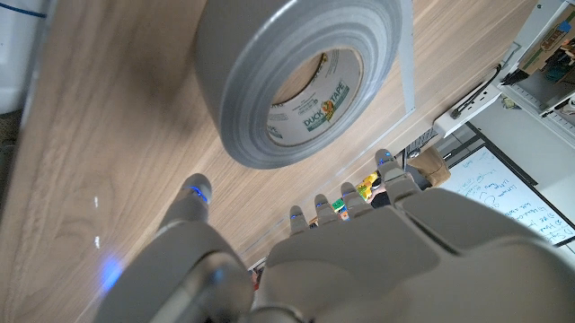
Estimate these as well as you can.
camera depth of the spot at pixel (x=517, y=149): 160 centimeters
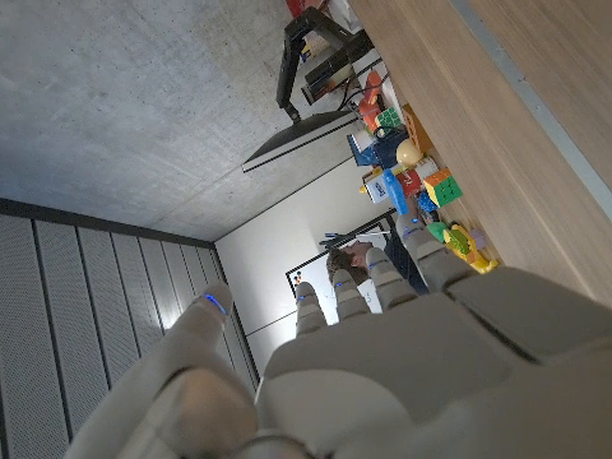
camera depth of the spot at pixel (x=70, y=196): 136 centimeters
